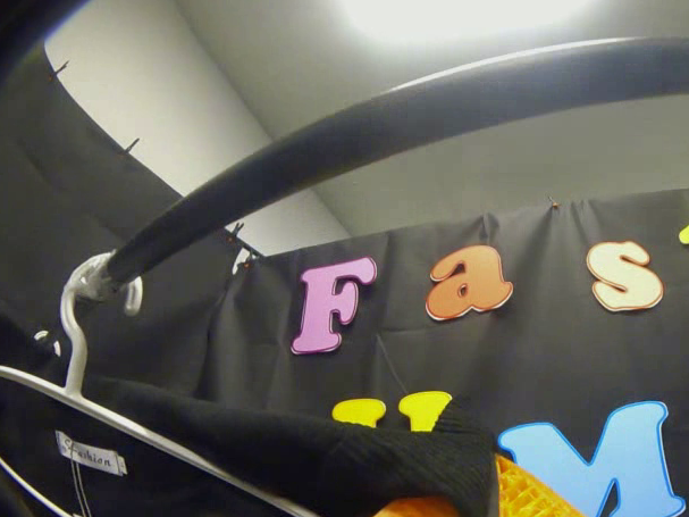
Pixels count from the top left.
**Question:** How much distance separates the camera from pixel (503, 49) in feet? Answer in JSON.
**Answer:** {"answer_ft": 4.5}

**Question:** How much distance separates the camera from pixel (579, 193) in feet? Answer in JSON.
**Answer:** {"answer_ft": 6.4}

**Question:** How much distance separates the camera from pixel (309, 274) in feet? Answer in JSON.
**Answer:** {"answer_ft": 3.8}

**Question:** How much distance separates the camera from pixel (400, 189) in feet? Answer in JSON.
**Answer:** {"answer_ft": 7.8}

**Question:** How much distance separates the camera from pixel (370, 297) in feet? Answer in JSON.
**Answer:** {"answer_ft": 3.2}

**Question:** How much distance separates the camera from pixel (657, 272) in feet? Answer in JSON.
**Answer:** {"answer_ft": 2.0}

**Question:** For this image, determine the depth of pixel (650, 185). Use feet. Answer in JSON.
**Answer:** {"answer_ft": 5.5}

